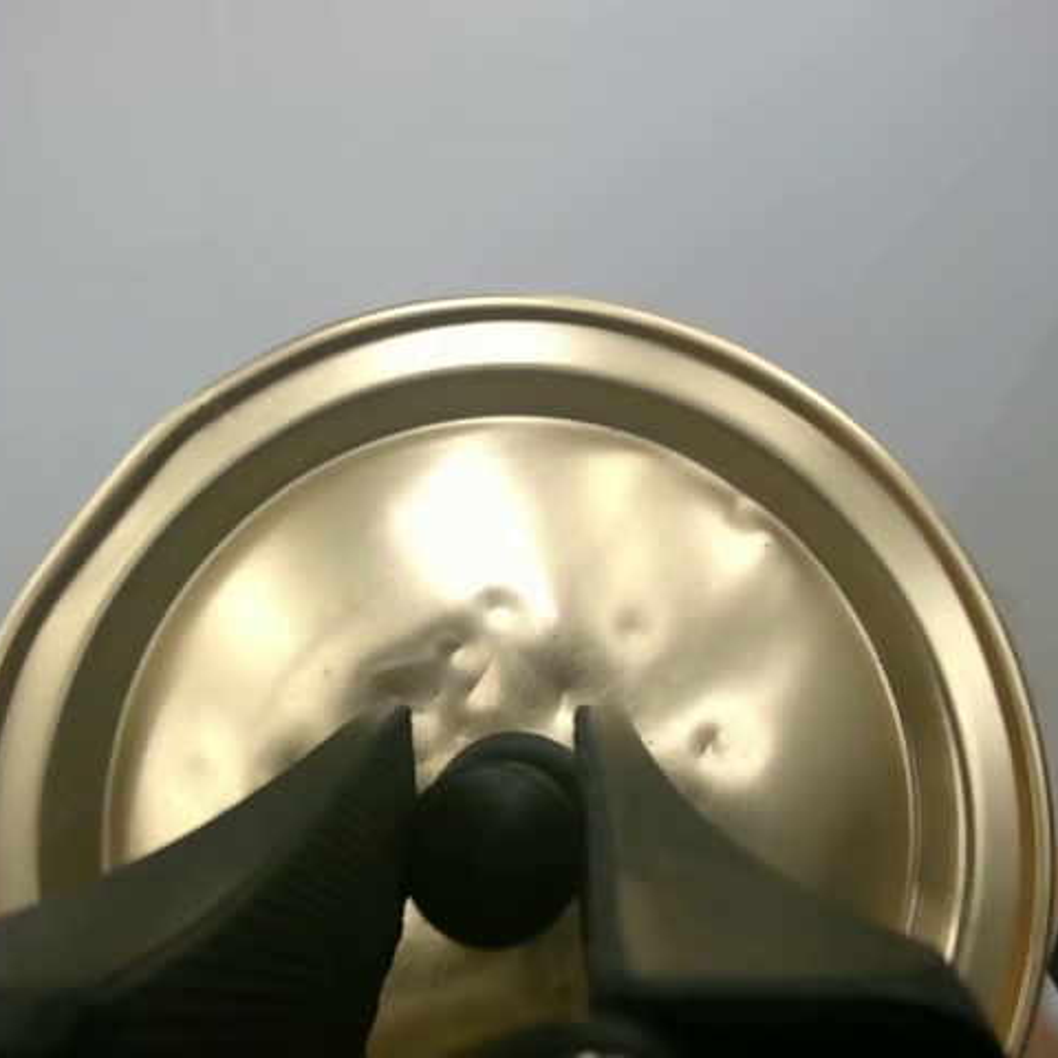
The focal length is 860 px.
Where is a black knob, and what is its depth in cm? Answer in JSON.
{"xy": [494, 843], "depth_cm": 11.4}
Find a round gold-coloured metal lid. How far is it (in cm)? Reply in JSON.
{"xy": [490, 512], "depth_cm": 15.0}
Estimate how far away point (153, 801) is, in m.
0.146
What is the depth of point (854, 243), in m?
0.447
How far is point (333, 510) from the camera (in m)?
0.151
